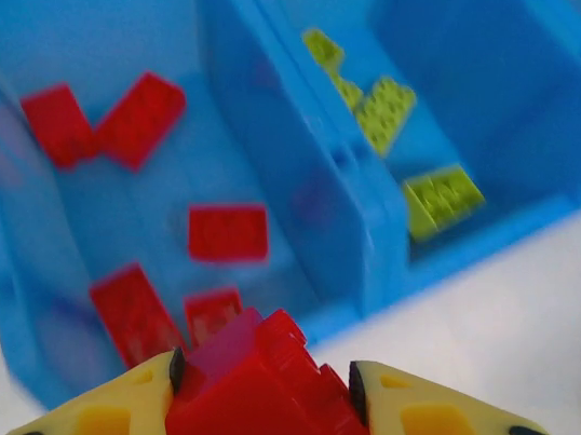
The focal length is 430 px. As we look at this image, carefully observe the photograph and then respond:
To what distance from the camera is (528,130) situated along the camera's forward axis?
0.888 ft

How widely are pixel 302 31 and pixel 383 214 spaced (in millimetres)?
217

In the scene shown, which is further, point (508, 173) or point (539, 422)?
point (508, 173)

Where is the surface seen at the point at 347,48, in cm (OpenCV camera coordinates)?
(4.6, -14.0, 35.4)

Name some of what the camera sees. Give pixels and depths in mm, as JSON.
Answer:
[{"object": "red lego", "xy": [269, 412], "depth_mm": 68}, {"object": "blue tray", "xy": [291, 163], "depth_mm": 225}]

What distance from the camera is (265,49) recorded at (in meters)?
0.203

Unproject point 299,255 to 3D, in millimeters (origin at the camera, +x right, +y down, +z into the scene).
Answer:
(5, 24, 268)

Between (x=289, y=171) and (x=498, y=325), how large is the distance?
0.576ft

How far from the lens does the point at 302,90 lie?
0.196 meters

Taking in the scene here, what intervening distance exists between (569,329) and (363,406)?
0.281m

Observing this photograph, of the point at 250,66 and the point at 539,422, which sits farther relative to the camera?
the point at 539,422

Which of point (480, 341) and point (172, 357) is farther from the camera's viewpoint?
point (480, 341)

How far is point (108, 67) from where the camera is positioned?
0.903 ft

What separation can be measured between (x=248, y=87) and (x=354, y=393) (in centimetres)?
19.6

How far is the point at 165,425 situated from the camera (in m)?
0.065

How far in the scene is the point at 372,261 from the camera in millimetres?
189

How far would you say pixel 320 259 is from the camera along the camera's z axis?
23.9 cm

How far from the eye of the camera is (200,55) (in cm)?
29.7
